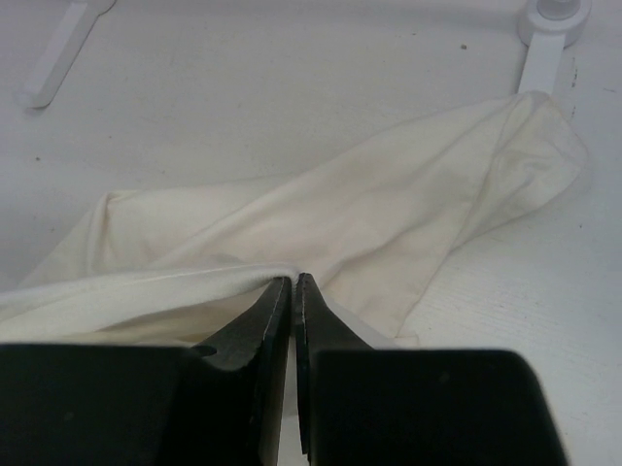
(1) Say the depth of the t-shirt located at [389, 223]. Give it in cm. Return JSON.
Solution: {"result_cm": 34.3}
(2) need distance the spot at pixel [421, 73] to the t-shirt located at [389, 223]
Give it in cm. Return JSON.
Solution: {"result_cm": 18.2}
(3) Compute the depth of the spot at pixel [174, 27] in camera coordinates. Give it in cm. Return JSON.
Solution: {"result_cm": 49.0}
